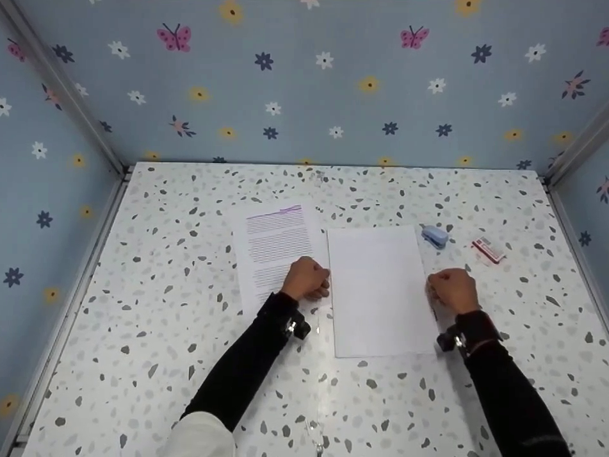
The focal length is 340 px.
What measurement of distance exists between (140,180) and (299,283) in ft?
1.835

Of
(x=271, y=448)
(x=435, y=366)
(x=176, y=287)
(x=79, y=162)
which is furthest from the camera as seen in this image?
(x=79, y=162)

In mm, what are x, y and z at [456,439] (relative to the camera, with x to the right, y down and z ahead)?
(268, 371, 582)

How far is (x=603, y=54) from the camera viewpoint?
649mm

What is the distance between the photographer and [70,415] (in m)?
0.617

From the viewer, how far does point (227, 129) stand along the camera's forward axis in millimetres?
855

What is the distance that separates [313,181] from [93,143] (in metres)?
0.556

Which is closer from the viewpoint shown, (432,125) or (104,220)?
(432,125)

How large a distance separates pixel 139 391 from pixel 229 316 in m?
0.208

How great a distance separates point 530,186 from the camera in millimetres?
885

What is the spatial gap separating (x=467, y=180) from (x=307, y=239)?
18.44 inches

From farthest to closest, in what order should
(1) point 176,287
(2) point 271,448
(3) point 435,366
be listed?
(1) point 176,287, (3) point 435,366, (2) point 271,448

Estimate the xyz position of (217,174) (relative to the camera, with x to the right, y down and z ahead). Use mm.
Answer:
(-234, -146, 920)

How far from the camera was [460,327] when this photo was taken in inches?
23.12

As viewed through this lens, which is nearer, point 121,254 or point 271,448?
point 271,448

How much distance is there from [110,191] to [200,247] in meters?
0.364

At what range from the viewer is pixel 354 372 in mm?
646

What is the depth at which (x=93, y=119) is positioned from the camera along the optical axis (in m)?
0.825

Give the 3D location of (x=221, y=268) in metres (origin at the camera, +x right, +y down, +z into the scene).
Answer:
(-0.187, 0.091, 0.770)

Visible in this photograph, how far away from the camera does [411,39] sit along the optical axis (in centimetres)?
65.2

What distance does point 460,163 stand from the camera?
2.975 ft

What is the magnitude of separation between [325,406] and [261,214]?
44.9 centimetres
